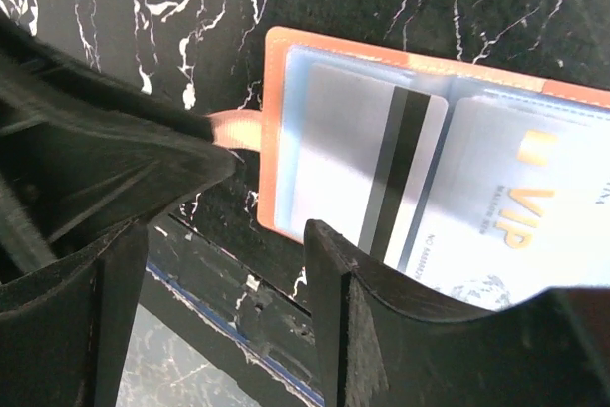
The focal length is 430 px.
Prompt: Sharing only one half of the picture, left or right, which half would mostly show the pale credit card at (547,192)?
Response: Right

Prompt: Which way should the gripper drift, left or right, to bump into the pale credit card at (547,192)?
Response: Right

